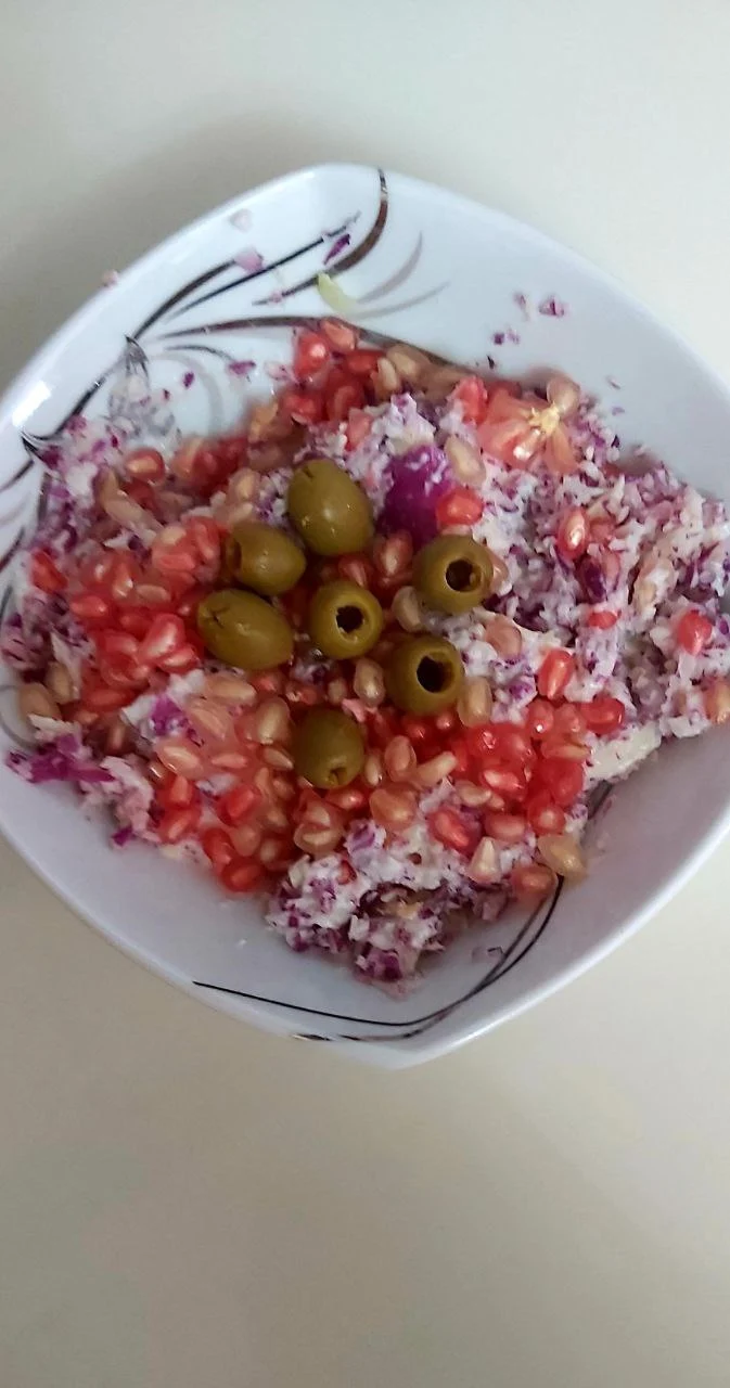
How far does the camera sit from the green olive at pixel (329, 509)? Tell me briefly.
Along the camera's viewing axis, the green olive at pixel (329, 509) is 344 millimeters out.

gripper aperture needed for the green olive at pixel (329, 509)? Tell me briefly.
Edge to edge, the green olive at pixel (329, 509) spans 16 millimeters.

